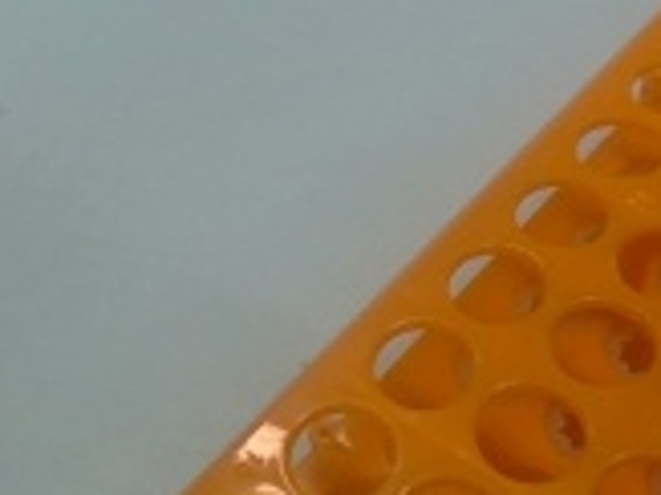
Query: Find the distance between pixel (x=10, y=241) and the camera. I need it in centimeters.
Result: Approximately 26.1 centimeters.
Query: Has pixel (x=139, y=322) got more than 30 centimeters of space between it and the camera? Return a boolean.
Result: False
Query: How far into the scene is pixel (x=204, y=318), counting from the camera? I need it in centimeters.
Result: 23.3 centimeters from the camera.
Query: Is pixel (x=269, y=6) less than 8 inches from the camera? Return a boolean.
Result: False
